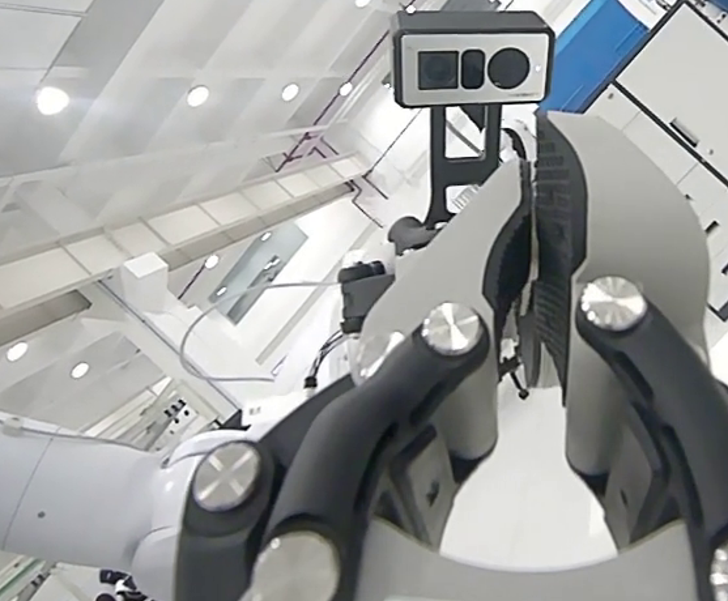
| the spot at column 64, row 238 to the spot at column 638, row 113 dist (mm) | 5003 |
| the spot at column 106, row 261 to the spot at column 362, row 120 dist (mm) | 2663 |
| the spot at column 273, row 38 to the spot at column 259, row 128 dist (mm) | 1094 |
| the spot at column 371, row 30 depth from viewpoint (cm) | 617 |
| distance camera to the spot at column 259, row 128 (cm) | 634 |
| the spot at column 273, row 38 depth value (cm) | 545 |
